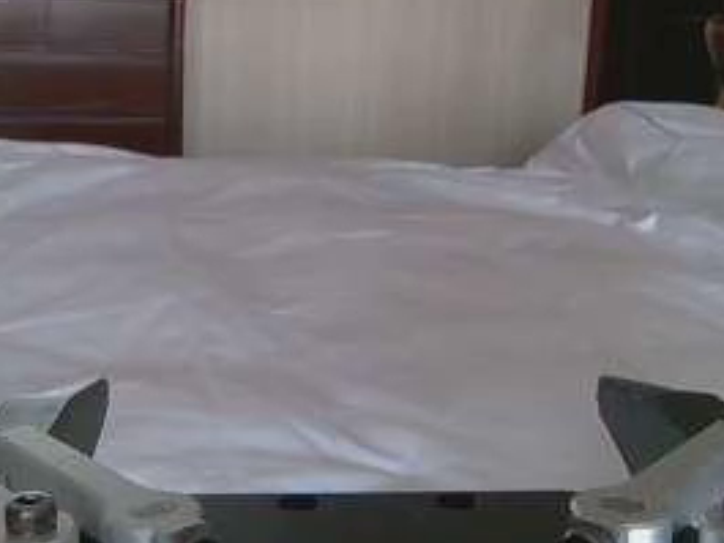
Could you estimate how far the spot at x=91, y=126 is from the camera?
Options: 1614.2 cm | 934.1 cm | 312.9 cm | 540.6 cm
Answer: 312.9 cm
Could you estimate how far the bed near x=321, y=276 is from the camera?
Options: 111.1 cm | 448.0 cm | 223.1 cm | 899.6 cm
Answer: 111.1 cm
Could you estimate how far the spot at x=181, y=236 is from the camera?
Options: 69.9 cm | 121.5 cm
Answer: 121.5 cm
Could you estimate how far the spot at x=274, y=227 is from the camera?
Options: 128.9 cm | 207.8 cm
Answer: 128.9 cm
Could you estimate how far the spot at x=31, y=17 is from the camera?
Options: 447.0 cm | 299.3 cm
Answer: 299.3 cm
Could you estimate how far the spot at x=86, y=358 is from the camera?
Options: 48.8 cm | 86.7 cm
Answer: 86.7 cm
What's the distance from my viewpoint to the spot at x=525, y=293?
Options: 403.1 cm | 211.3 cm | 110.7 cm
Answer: 110.7 cm
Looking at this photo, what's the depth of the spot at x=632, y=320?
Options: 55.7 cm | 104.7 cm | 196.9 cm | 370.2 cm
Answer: 104.7 cm
